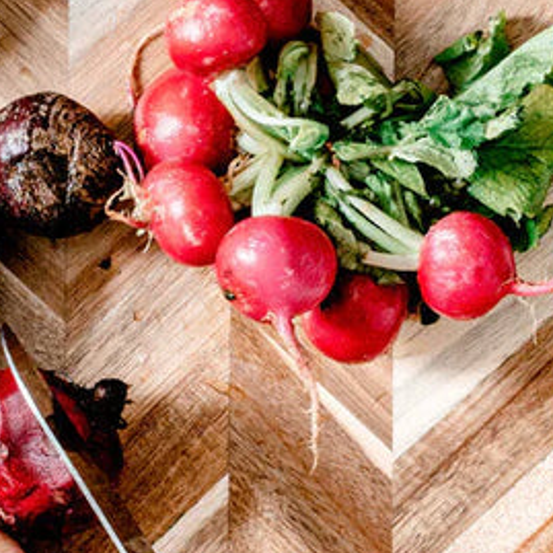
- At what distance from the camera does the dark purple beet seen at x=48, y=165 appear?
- 0.720 m
